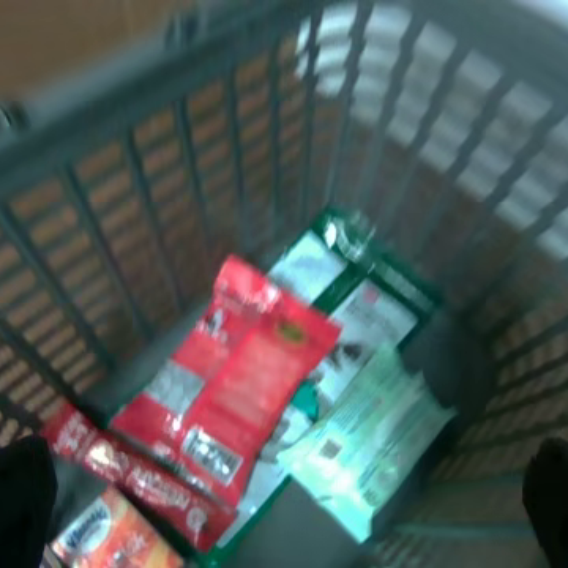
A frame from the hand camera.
Two claims: the barcode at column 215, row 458 is to the left of the pale green packet at column 352, row 458, or the barcode is to the right of the pale green packet at column 352, row 458, from the camera's view. Which direction appears in the true claim: left or right?
[1] left
[2] right
[1]
As the camera sees it, on which side, right or left, is the red packet at column 201, row 417 free to be touched without a sideways swipe also catching the pale green packet at column 352, row 458?
[1] left
[2] right
[1]
When laying out callouts, which side of the barcode, right or left, is farther from the gripper?
[1] left
[2] right
[1]
